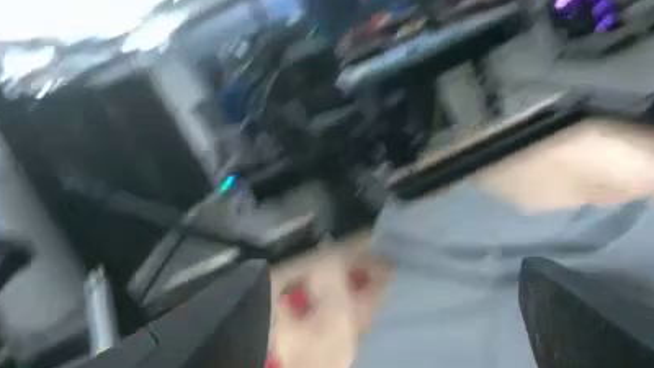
Measured from the camera, the surface at (447, 193) is seventy-four centimetres away.
Going straight from the surface at (558, 38) to the surface at (447, 193) covers four hundred ninety-nine centimetres.
Taking depth into account, the surface at (337, 182) and the surface at (546, 87) are four hundred eighteen centimetres apart.
The photo places the surface at (546, 87) at a depth of four hundred forty-two centimetres.
Relative to the camera, the surface at (558, 38) sits at a depth of five hundred five centimetres.
